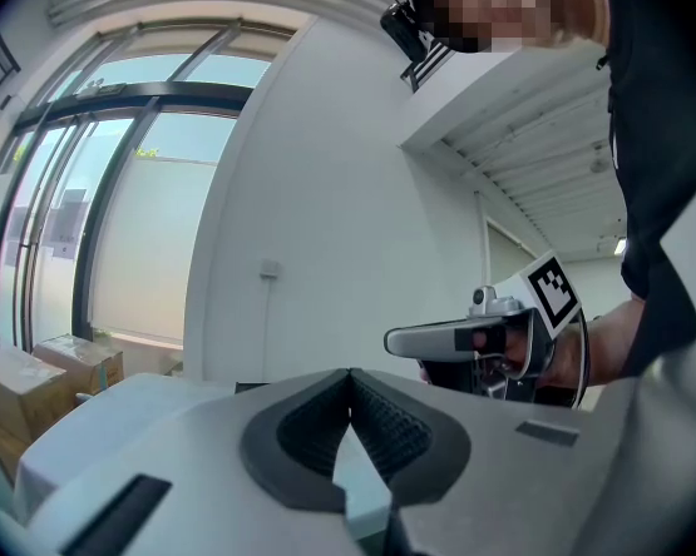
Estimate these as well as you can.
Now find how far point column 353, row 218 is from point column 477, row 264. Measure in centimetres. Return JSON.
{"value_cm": 138.5}
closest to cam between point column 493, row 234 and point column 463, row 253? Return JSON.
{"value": "point column 463, row 253"}
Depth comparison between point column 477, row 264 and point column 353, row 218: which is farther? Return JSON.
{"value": "point column 477, row 264"}
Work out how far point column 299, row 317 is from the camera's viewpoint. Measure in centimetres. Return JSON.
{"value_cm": 94.0}
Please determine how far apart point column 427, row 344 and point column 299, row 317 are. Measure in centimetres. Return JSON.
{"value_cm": 86.3}
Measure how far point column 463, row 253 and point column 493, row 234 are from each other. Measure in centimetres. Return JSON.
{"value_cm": 121.1}
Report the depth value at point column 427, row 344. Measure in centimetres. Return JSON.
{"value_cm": 15.1}
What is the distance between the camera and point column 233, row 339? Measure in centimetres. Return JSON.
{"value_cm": 79.7}
